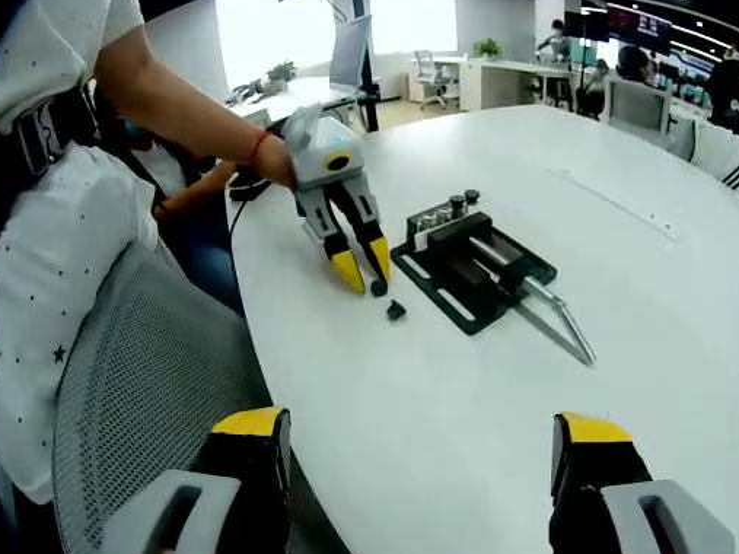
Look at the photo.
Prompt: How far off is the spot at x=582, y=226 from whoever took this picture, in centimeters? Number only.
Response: 36

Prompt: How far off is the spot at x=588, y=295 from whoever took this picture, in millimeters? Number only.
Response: 275

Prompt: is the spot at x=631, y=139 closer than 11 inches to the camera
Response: Nope

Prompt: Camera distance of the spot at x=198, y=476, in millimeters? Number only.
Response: 84

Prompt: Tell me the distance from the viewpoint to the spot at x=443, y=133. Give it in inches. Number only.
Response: 28

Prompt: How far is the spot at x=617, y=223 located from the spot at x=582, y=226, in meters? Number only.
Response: 0.07

